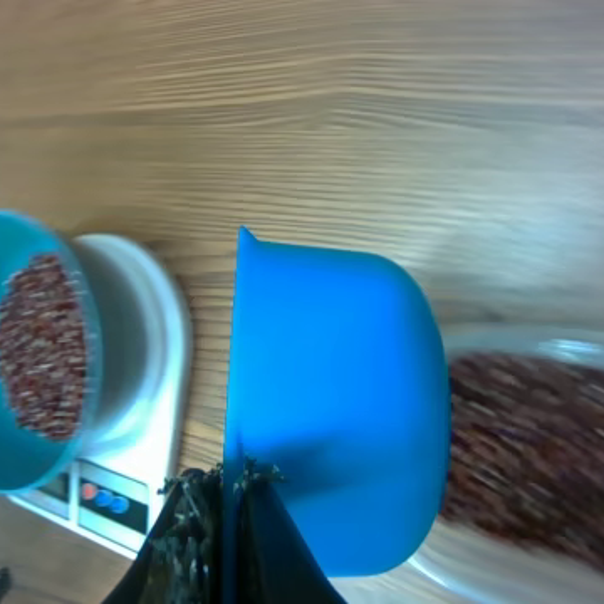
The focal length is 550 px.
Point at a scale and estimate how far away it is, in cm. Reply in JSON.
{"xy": [99, 500], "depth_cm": 39.2}
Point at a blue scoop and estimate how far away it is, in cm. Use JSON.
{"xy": [338, 369], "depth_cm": 9.6}
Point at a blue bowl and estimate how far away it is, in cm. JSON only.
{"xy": [10, 460], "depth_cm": 35.3}
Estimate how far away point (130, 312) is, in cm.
33.2
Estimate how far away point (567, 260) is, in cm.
27.6
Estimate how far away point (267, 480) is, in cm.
8.8
